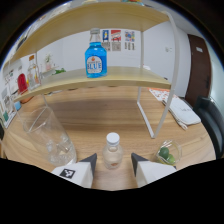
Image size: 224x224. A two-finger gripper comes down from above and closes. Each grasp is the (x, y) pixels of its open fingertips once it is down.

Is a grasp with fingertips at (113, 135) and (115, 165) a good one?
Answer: Yes

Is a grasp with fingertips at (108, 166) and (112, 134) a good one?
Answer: Yes

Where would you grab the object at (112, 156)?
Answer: [[95, 147], [128, 150]]

